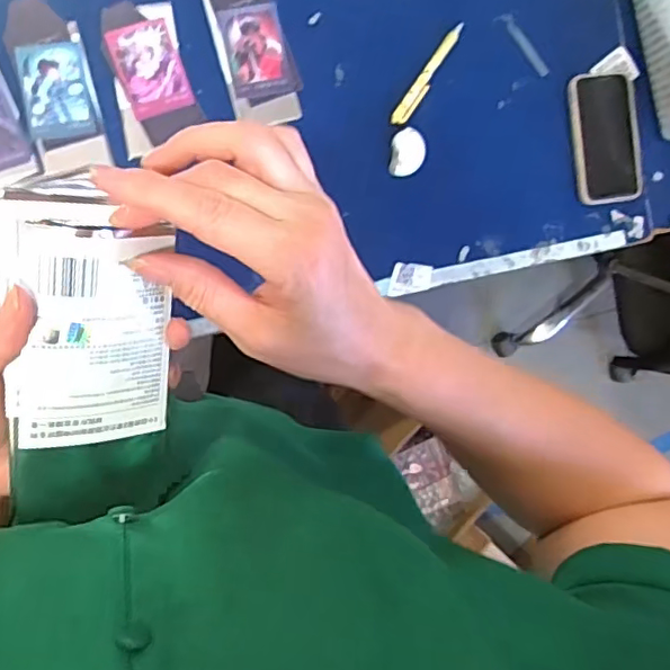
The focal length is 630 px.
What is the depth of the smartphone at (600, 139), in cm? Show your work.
Edge pixels: (598, 74), (612, 203)
Physical size across the view ≈ 15.5 cm
Size in pixels = √((612 − 598)² + (203 − 74)²) = 130 px
Depth = focal length × physical size ÷ size in pixels = 630 × 15.5 ÷ 130 = 75.1 cm
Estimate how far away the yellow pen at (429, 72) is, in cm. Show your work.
Edge pixels: (462, 22), (394, 125)
Physical size across the view ≈ 13.9 cm
Size in pixels = √((462 − 394)² + (125 − 22)²) = 123 px
Depth = focal length × physical size ÷ size in pixels = 630 × 13.9 ÷ 123 = 71.2 cm
